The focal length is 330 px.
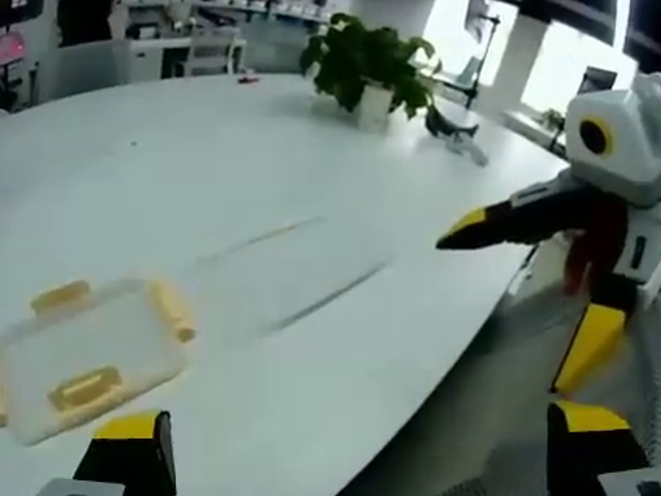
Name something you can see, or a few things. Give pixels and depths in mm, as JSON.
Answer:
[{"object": "potted plant", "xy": [369, 67], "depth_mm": 712}]

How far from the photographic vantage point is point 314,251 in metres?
0.372

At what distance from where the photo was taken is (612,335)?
0.378 ft

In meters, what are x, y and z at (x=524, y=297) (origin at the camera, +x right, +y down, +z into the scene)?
(0.220, 0.056, 0.326)

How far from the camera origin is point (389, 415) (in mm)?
228

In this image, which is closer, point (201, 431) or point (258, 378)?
point (201, 431)

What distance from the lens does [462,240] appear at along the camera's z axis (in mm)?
244

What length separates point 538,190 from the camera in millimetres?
214

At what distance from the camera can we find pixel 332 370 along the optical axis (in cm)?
25.3

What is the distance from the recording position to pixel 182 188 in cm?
42.2

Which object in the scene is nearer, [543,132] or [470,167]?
[470,167]

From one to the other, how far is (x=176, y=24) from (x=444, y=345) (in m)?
4.300

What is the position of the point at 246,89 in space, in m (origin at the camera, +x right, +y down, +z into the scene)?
(-0.280, -0.513, 0.962)

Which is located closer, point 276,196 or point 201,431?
point 201,431

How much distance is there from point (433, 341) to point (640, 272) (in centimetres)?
20.7

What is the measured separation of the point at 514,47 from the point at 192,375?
20.312 ft

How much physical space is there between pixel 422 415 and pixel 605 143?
9.50 inches

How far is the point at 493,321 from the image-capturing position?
1.140 ft
